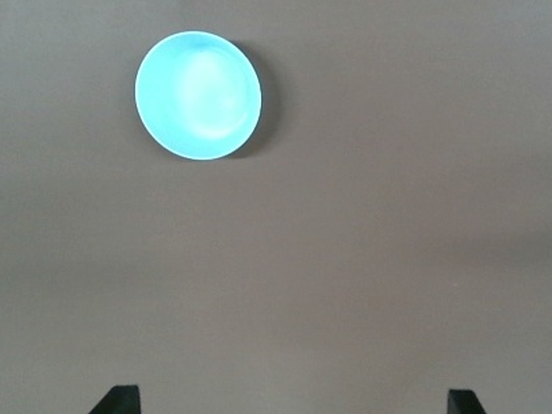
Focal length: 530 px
Before I do anything, I need to know how wide the blue bowl is. Give it in cm. Answer: 12.2
Distance of the blue bowl from the lens (cm)? Answer: 53.1
